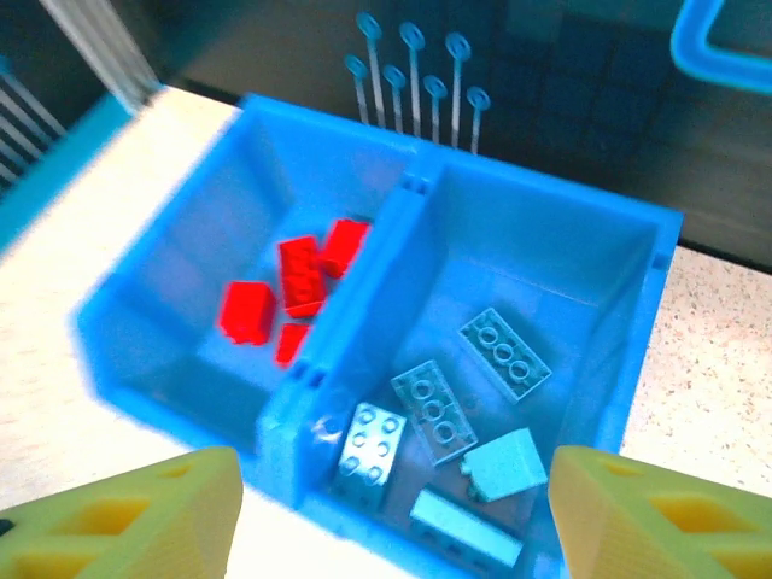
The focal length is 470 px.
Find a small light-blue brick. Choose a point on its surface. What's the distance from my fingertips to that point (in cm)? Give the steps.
Where the fingertips would meet: at (394, 469), depth ≈ 9.3 cm
Small light-blue brick: at (504, 467), depth ≈ 28.3 cm
Ahead = object depth − fingertip depth = 28.3 − 9.3 = 19.0 cm
Right of the fingertips ≈ 6.9 cm
Down from the fingertips ≈ 7.0 cm
Distance = √(ahead² + right² + down²) = √(19.0² + 6.9² + 7.0²) = 21.4 cm
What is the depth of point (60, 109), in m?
0.522
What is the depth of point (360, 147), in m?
0.332
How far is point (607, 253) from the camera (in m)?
0.304
